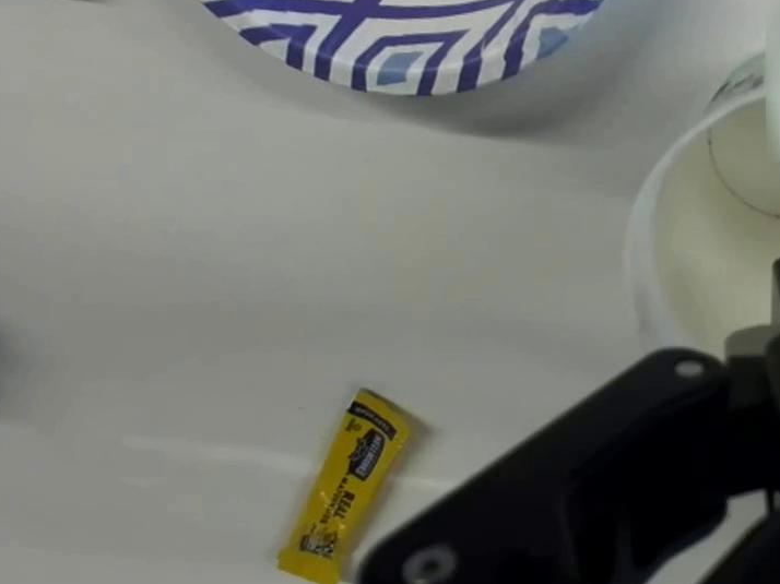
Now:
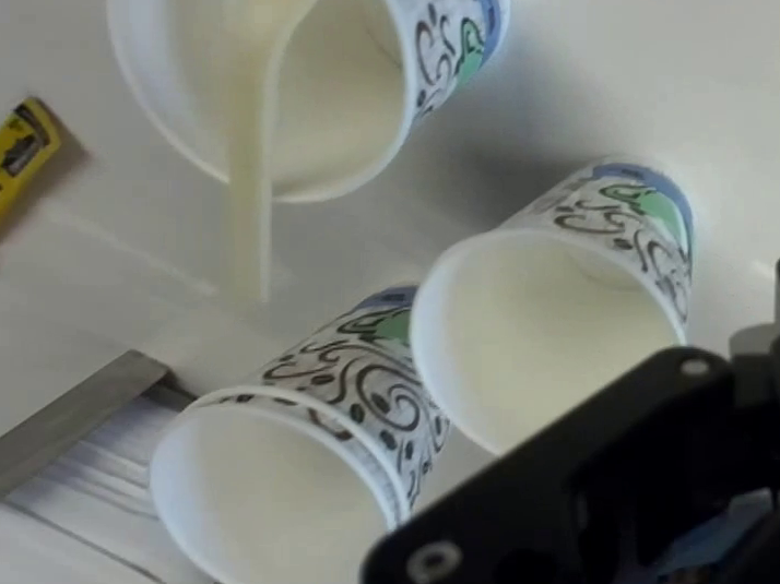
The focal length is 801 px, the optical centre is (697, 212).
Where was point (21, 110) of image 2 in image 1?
[355, 408]
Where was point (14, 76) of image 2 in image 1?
[336, 376]
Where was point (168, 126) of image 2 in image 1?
hidden
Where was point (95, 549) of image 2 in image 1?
out of view
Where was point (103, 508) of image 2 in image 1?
out of view
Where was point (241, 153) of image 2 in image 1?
out of view
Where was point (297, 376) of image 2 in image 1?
out of view
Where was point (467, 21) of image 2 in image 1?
out of view
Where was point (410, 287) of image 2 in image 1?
out of view
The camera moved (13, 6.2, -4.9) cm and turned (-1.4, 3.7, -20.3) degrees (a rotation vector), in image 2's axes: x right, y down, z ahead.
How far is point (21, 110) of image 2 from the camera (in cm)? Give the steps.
Match in image 1: (355, 408)
Lens distortion: small
Corrected for the turn = (355, 408) rotated by (1.4, -3.7, 20.3) degrees = (249, 250)
Parallax in x = 249 - 21 = 228 px
Pixels from centre = 249 - 697 = -448 px
Depth = (focal length * move right - pixels from centre * move ahead) / parallax = (801 * 13 - (-448) * (-4.9)) / 228 = (10413 - 2195.2) / 228 = 8217.8 / 228 = 36.0 cm
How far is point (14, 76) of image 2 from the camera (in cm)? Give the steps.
Match in image 1: (336, 376)
Lens distortion: small
Corrected for the turn = (336, 376) rotated by (1.4, -3.7, 20.3) degrees = (241, 213)
Parallax in x = 241 - 14 = 227 px
Pixels from centre = 241 - 697 = -456 px
Depth = (focal length * move right - pixels from centre * move ahead) / parallax = (801 * 13 - (-456) * (-4.9)) / 227 = (10413 - 2234.4) / 227 = 8178.6 / 227 = 36.0 cm
